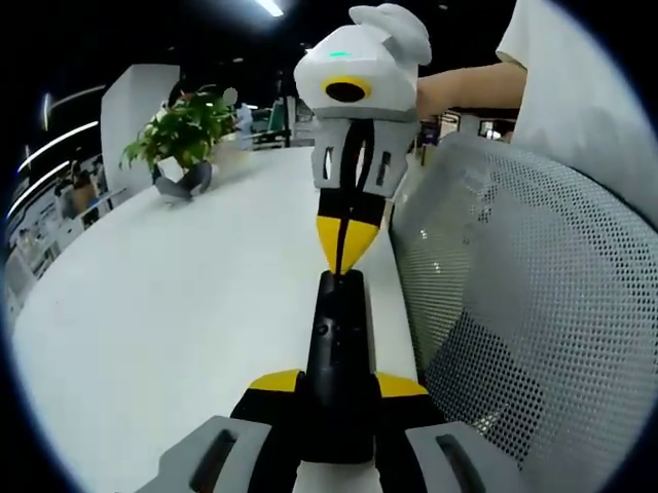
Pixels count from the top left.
Prompt: quick check: the spot at pixel column 239, row 213 or the spot at pixel column 369, row 300 closer to cam?
Response: spot at pixel column 369, row 300

Prompt: Less than 36 centimeters between the lens and the spot at pixel column 466, row 227?
Response: Yep

Prompt: depth from camera for the spot at pixel column 267, row 390
In cm, please. No need to be exact.
Response: 8

